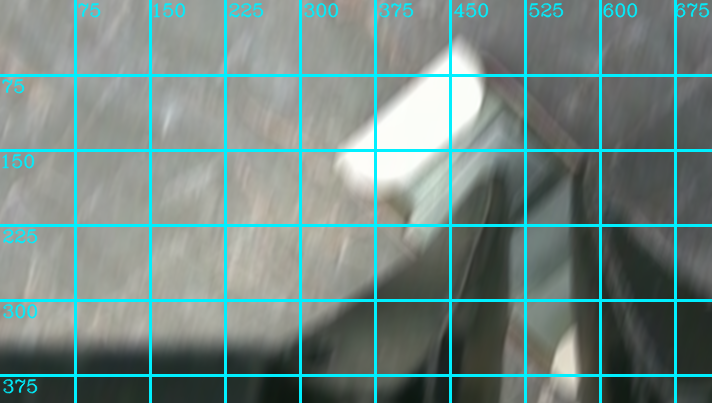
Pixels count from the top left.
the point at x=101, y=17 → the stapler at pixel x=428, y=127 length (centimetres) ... 6
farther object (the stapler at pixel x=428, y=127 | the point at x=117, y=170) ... point at x=117, y=170
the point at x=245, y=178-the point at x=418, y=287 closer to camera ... point at x=418, y=287
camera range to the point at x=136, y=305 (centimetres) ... 18
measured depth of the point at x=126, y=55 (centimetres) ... 17
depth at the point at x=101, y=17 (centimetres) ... 17
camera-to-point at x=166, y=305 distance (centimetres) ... 18
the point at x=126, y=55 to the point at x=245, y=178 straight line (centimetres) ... 3
